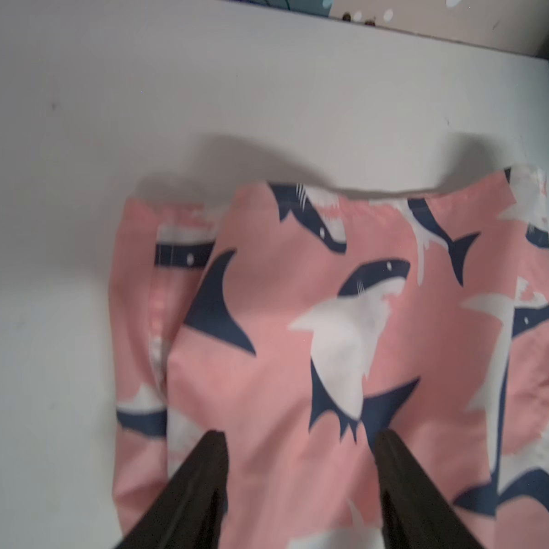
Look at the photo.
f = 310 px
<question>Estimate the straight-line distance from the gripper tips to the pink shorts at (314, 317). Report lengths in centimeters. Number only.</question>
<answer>8.1</answer>
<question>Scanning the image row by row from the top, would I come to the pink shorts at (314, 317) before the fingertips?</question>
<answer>yes</answer>
